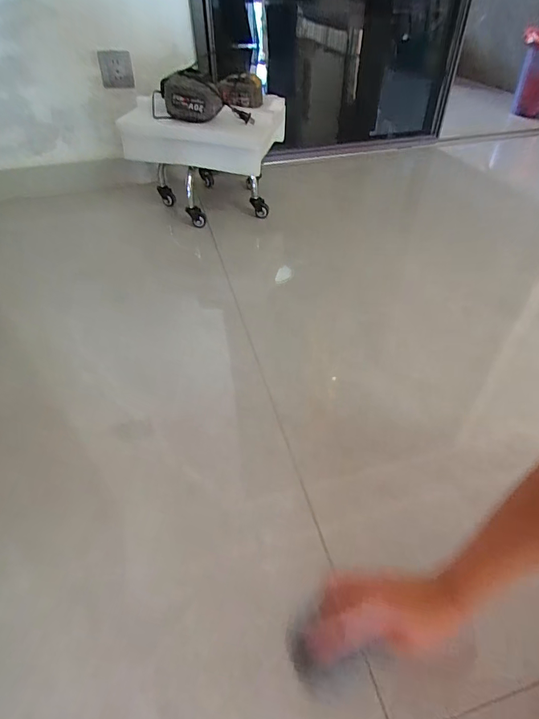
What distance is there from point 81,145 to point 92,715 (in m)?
1.377

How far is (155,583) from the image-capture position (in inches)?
19.32

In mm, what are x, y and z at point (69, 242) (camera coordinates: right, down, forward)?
(-632, -370, 1318)

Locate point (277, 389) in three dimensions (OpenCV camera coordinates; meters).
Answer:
(0.015, 0.052, 0.708)

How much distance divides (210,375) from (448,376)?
0.423 m

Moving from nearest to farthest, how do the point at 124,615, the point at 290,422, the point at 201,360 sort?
the point at 124,615, the point at 290,422, the point at 201,360

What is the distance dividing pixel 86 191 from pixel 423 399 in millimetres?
1146

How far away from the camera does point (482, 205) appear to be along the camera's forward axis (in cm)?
157.5

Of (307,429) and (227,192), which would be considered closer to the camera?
(307,429)

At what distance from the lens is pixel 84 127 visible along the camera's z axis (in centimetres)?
125.5

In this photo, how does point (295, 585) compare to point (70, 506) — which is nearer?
point (295, 585)

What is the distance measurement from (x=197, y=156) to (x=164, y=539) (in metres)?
0.874

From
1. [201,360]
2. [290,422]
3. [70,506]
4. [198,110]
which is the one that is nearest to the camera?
[70,506]

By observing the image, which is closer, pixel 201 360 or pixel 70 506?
pixel 70 506

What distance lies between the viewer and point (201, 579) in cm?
49.3

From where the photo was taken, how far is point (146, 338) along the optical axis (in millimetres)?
816

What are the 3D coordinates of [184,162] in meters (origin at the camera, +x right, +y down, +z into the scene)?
(-0.211, -0.493, 1.040)

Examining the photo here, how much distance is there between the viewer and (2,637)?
452 millimetres

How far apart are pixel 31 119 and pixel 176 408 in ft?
3.427

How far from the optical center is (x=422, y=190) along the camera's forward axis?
1.473 metres

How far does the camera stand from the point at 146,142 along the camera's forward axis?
1.023 meters

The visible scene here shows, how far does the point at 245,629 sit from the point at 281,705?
7.6cm

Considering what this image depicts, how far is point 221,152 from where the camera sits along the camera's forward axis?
995 millimetres
